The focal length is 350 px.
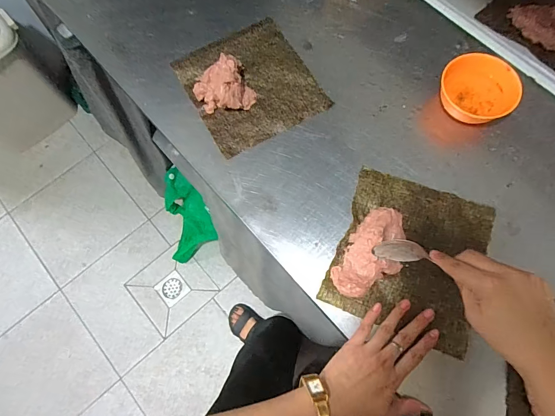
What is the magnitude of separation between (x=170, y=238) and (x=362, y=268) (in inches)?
39.40

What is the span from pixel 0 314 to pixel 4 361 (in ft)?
0.533

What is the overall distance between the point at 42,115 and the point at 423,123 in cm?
149.2

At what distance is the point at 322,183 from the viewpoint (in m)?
0.496

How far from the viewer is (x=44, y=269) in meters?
1.266

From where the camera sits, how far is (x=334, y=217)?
47.4cm

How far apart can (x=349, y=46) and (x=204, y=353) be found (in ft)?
3.446

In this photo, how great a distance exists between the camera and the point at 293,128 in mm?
521

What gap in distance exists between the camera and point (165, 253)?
4.244ft

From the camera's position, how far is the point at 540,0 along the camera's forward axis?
56.7cm

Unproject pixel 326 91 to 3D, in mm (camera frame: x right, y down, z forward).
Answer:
(77, -183, 542)

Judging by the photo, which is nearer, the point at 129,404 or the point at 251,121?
the point at 251,121

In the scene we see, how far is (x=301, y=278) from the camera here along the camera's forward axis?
1.483 feet

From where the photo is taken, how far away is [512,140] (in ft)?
1.652

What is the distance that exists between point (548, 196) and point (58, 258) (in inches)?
57.24

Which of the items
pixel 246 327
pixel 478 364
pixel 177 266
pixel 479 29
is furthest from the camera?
pixel 177 266

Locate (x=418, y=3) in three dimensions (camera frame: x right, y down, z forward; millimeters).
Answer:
(242, -351, 593)

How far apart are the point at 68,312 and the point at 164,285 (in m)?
0.349

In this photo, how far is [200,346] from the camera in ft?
3.926

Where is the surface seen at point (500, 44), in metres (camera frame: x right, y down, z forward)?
(0.361, -0.265, 0.560)

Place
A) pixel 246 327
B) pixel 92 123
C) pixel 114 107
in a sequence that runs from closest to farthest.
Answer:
pixel 114 107 < pixel 246 327 < pixel 92 123

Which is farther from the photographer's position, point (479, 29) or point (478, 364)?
point (479, 29)

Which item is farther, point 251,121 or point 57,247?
point 57,247
